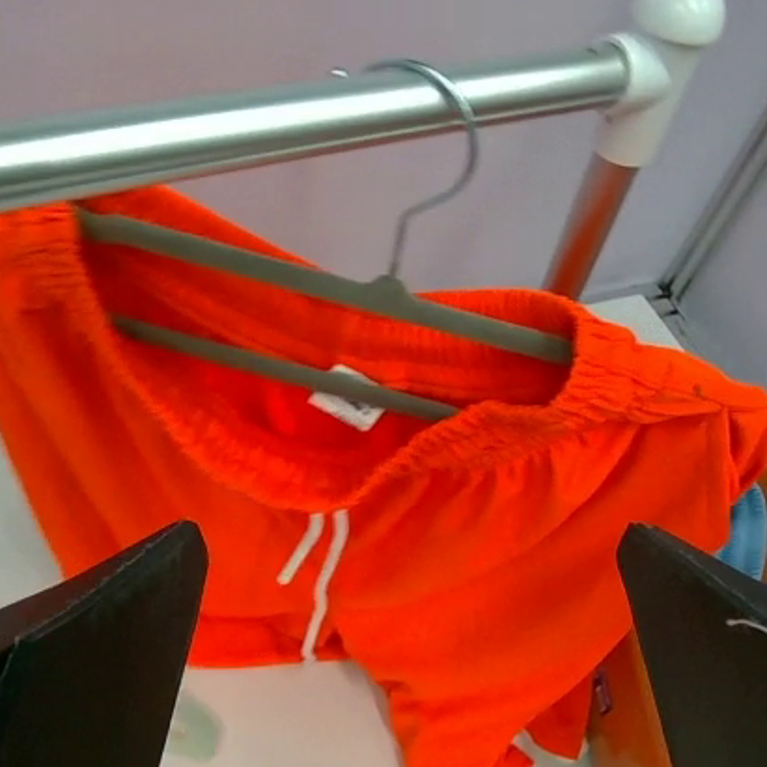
Compute the distance from the fingertips to the hook at (x=446, y=86).
A) 0.070 m
B) 0.146 m
C) 0.305 m
B
